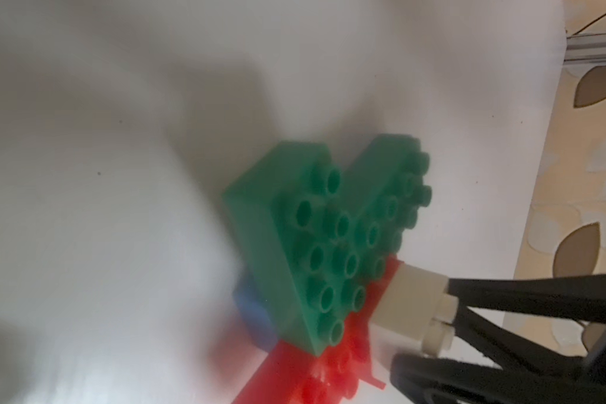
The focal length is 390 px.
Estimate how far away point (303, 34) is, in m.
0.156
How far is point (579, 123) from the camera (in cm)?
66.5
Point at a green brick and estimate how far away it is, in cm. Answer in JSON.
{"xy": [294, 230], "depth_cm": 12.2}
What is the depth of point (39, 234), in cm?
9.9
